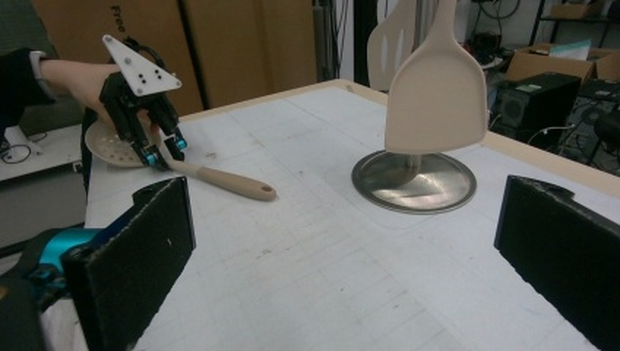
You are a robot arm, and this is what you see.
the spot at pixel 331,87 depth (meters): 0.74
estimated depth of the spot at pixel 535,91 (meters): 1.42
depth reading for the spot at pixel 448,187 (meters): 0.36
dist the spot at pixel 535,91 to the spot at pixel 465,174 (meters): 1.38
